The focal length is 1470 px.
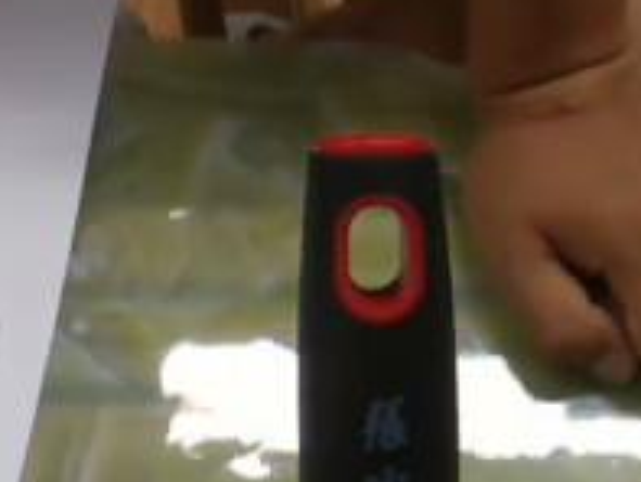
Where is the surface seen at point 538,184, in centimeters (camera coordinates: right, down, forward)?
(7.5, -2.0, 50.6)

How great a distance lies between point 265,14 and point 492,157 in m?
0.828

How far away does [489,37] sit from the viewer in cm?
52.1

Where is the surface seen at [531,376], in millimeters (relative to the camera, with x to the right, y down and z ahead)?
(75, 48, 513)

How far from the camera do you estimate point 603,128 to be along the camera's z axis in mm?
510

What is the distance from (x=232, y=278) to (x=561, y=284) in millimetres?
119

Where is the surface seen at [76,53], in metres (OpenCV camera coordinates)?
(-0.092, -0.071, 0.572)

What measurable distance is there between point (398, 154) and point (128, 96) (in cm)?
42.9

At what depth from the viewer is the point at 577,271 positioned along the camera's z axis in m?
0.509

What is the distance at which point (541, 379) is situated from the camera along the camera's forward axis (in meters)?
0.512

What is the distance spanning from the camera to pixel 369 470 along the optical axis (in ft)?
0.480

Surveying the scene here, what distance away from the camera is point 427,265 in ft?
0.484

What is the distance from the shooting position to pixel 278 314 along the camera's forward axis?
1.726 feet

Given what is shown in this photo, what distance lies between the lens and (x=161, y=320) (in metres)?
0.524

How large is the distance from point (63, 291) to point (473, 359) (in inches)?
5.83

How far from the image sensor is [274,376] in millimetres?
514
